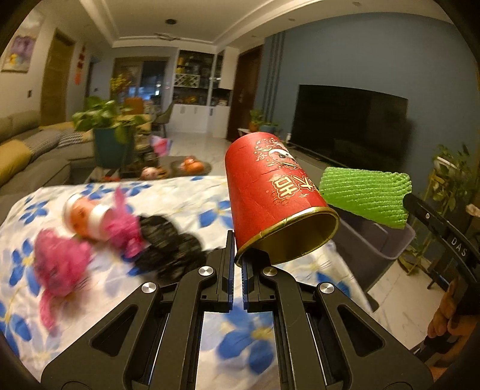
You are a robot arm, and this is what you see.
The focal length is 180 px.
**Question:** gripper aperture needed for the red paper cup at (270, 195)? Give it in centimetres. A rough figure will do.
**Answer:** Approximately 5 cm.

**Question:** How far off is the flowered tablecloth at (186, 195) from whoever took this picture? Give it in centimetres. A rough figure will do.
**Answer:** It's 42 cm away.

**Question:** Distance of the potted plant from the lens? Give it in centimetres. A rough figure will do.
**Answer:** Roughly 48 cm from the viewpoint.

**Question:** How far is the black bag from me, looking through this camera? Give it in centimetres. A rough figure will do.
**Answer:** It's about 20 cm away.

